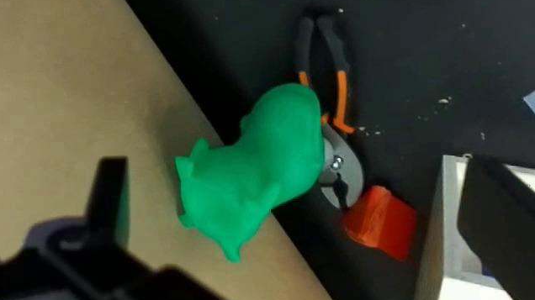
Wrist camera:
Query: If y counts upward from the bottom of the image, does min(y of the small red-orange block near (381, 222), y of the green animal-shaped toy near (259, 172)) equal the y of the small red-orange block near (381, 222)?
Result: Yes.
Query: Coming at the green animal-shaped toy near (259, 172) from the side opposite the small red-orange block near (381, 222): is that the left or right in the camera image?
Result: Left.
Query: If the small red-orange block near (381, 222) were knocked directly away from the green animal-shaped toy near (259, 172), would it slide toward the left or right edge of the picture?
Result: Right.
